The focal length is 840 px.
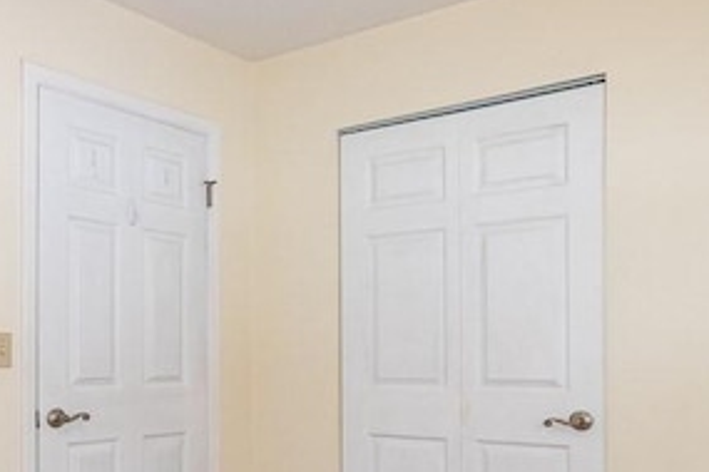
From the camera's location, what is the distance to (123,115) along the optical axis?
3238 millimetres

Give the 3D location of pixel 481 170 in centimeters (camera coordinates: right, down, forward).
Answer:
(46, -24, 335)

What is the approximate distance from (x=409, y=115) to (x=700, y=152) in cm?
108

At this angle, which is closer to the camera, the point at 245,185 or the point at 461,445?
the point at 461,445

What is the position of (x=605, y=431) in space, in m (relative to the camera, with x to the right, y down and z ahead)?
(0.84, 0.68, 2.99)

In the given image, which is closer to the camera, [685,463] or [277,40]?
[685,463]

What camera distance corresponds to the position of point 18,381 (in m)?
2.67

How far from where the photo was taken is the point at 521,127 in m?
3.29

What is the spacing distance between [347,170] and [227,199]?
0.54 metres

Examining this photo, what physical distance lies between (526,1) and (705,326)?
4.37 ft

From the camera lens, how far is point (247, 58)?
3.91 m

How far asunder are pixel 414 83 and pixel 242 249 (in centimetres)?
103

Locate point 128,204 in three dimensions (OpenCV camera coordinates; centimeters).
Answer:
(-89, -12, 320)

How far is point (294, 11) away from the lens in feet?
11.2

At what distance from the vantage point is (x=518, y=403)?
10.4ft

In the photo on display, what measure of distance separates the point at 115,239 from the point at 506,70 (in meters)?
1.60

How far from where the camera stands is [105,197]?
3110mm

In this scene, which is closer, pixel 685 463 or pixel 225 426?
pixel 685 463

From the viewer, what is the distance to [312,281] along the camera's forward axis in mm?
3697

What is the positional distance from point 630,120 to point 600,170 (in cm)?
18

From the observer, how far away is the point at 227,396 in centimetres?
363
